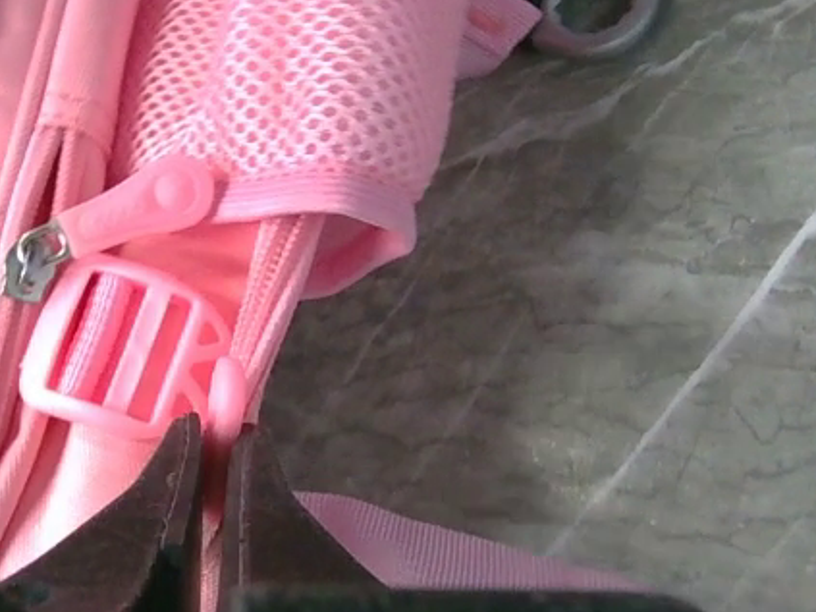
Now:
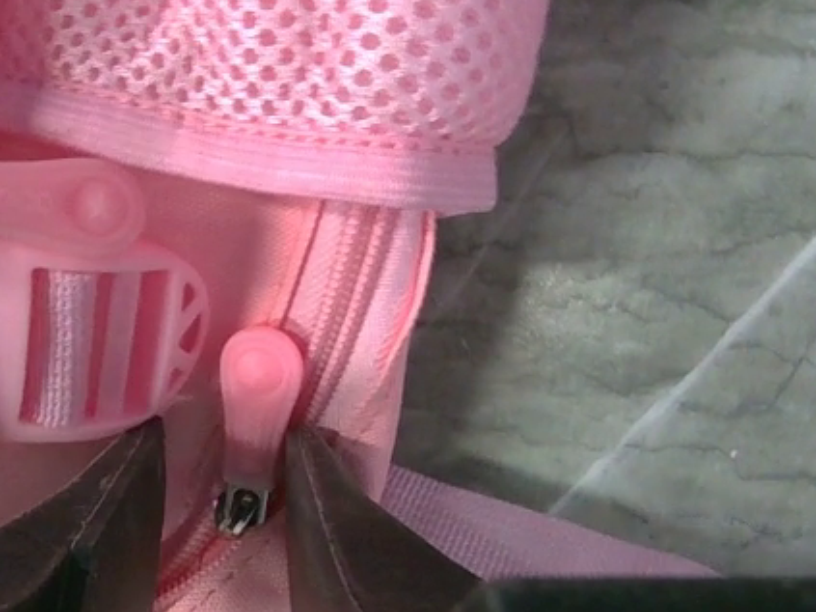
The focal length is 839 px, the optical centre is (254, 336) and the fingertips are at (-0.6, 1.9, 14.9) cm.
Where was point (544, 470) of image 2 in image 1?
[527, 538]
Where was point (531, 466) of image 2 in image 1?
[518, 535]
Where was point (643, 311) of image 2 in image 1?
[586, 427]
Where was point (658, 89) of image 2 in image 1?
[588, 283]
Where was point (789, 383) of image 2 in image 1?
[684, 472]
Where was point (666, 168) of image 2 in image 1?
[596, 333]
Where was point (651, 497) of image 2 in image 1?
[601, 555]
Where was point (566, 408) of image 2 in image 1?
[539, 496]
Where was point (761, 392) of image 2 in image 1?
[666, 479]
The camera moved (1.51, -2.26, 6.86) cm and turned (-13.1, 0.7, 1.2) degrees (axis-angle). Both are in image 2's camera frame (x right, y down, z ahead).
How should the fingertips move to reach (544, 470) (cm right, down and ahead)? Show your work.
Same point in image 1: (527, 538)
Lens distortion: small
Corrected for the turn = (527, 538) rotated by (13.1, -0.7, -1.2) degrees = (511, 337)
Shift in y = 337 - 470 = -133 px
Pixels from centre = 337 - 336 = 1 px
Depth = (focal length * move down - pixels from centre * move ahead) / shift = (839 * (-2.26) - 1 * 6.86) / (-133) = (-1896.14 - 6.86) / (-133) = -1903 / (-133) = 14.3 cm
Right of the camera = (x - centre x) * depth / focal length = (544 - 254) * 14.3 / 839 = 4.9 cm
Down from the camera = (y - centre y) * depth / focal length = (470 - 336) * 14.3 / 839 = 2.3 cm
From the fingertips = (right, down, depth) - fingertips = (4.9, 2.3, 14.3) - (-0.6, 1.9, 14.9) = (5.5, 0.4, -0.6) cm
Between the fingers? no
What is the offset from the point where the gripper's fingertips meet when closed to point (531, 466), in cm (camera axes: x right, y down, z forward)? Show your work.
Same point in image 1: (518, 535)
Lens distortion: small
Corrected for the turn = (518, 535) rotated by (13.1, -0.7, -1.2) degrees = (502, 334)
Shift in y = 334 - 466 = -132 px
Pixels from centre = 334 - 336 = -2 px
Depth = (focal length * move down - pixels from centre * move ahead) / shift = (839 * (-2.26) - (-2) * 6.86) / (-132) = (-1896.14 - (-13.72)) / (-132) = -1882.42 / (-132) = 14.3 cm
Right of the camera = (x - centre x) * depth / focal length = (531 - 254) * 14.3 / 839 = 4.7 cm
Down from the camera = (y - centre y) * depth / focal length = (466 - 336) * 14.3 / 839 = 2.2 cm
From the fingertips = (right, down, depth) - fingertips = (4.7, 2.2, 14.3) - (-0.6, 1.9, 14.9) = (5.3, 0.3, -0.6) cm
Between the fingers? no
